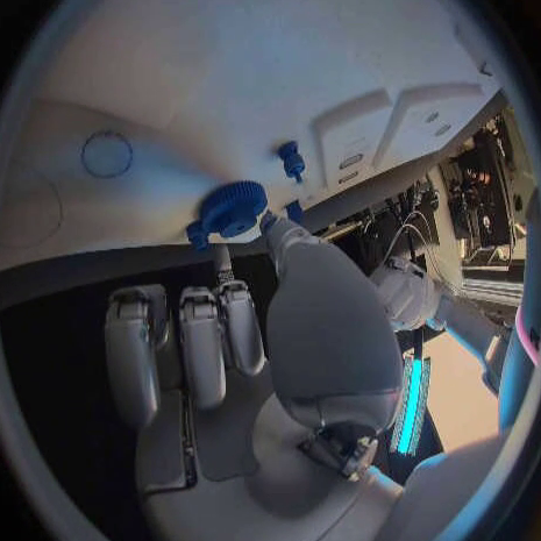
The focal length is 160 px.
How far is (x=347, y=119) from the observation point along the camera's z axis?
0.071 metres

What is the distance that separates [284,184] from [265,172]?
35 millimetres

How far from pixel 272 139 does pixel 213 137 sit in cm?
3.5

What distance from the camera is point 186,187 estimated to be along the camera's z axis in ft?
0.287

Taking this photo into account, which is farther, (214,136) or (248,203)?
(248,203)

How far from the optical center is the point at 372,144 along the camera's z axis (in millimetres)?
104

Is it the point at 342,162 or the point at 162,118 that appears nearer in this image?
the point at 162,118

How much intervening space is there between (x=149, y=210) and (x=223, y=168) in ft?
0.184

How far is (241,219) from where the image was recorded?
0.129 metres

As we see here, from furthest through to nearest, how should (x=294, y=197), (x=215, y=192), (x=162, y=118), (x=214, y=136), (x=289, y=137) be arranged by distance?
(x=294, y=197)
(x=215, y=192)
(x=289, y=137)
(x=214, y=136)
(x=162, y=118)

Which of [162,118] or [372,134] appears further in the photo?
[372,134]

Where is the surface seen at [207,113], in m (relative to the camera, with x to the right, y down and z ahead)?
(-0.026, -0.053, 0.050)

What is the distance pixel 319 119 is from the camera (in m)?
0.074

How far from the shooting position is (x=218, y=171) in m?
0.088

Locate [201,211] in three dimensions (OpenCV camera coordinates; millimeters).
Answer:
(-56, -39, 117)

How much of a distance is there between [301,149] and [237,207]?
6.1 cm

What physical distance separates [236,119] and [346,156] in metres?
0.099

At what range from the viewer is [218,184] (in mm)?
101

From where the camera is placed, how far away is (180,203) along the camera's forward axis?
9.8 cm

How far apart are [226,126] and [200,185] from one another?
1.64 inches

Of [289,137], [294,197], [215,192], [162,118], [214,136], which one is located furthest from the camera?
[294,197]

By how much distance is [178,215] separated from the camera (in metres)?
0.111

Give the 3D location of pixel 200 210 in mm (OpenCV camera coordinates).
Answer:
(-57, -40, 118)
